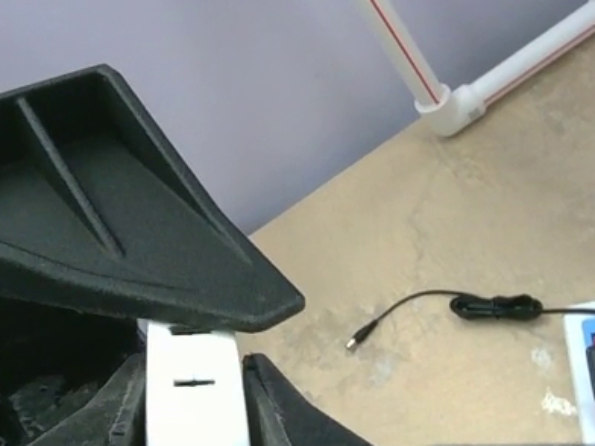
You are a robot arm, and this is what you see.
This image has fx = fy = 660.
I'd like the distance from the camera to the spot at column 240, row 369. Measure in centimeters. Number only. 11
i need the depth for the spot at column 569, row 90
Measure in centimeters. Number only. 61
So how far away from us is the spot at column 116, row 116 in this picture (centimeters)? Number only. 15
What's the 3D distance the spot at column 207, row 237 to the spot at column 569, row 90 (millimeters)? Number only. 551
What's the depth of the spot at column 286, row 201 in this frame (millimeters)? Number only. 766
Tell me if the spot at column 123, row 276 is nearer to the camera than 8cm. No
